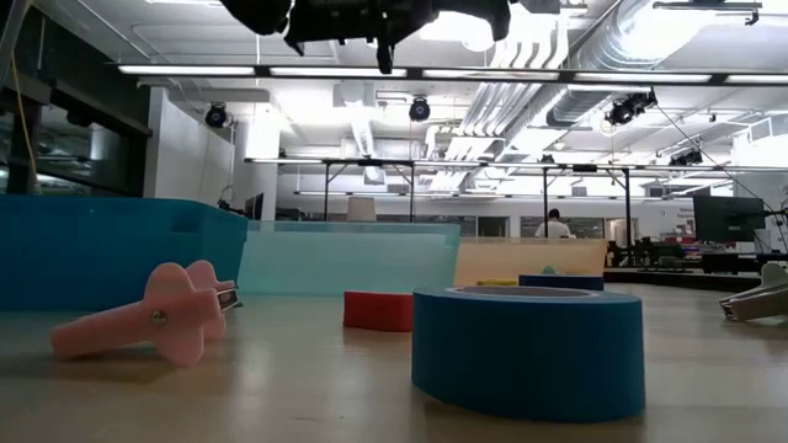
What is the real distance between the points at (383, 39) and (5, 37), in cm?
43.0
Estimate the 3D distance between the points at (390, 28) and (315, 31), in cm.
10.9
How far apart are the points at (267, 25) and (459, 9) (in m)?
0.27
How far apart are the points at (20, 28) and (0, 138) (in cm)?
12.5
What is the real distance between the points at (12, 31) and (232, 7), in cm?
23.8
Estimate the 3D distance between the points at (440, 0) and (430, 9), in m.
0.02
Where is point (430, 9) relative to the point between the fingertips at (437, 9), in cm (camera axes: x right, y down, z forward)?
-1.1, 0.4, -0.8
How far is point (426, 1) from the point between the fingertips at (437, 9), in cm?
1.9
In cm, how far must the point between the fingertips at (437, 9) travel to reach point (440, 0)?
2.2
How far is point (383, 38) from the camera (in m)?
0.59
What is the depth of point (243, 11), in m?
0.55
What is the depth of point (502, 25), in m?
0.56
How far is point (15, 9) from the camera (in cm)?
41.0
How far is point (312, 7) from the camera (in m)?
0.57
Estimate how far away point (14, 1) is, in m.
0.41
